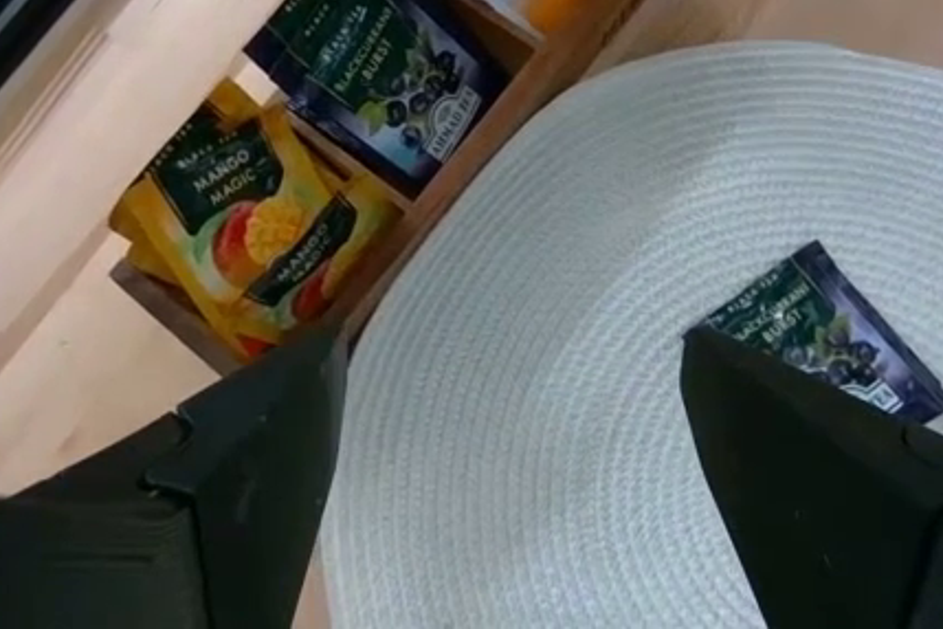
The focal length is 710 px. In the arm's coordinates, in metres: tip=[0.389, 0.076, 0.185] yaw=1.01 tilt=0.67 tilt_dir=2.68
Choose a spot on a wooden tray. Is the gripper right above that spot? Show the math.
Wooden tray: pixel (513, 89)
Where the gripper would land: (530, 431)
Offset right in the picture ≈ -0.003 m
Offset up in the picture ≈ 0.128 m
Picture right, in the arm's axes = (cos(yaw), sin(yaw)) = (cos(1.01), sin(1.01)) = (0.532, 0.847)
Picture up, in the arm's axes = (-sin(yaw), cos(yaw)) = (-0.847, 0.532)
Move = offset right * picture right + offset up * picture up = -0.003 * (0.532, 0.847) + 0.128 * (-0.847, 0.532) = (-0.110, 0.066) m
New position = tip + move = (0.389, 0.076) + (-0.110, 0.066) = (0.279, 0.142) m
Distance to move = sqrt((-0.110)^2 + 0.066^2) = 0.128 m
Lined up (within 0.02 m)? 0.128 >= 0.02, so no
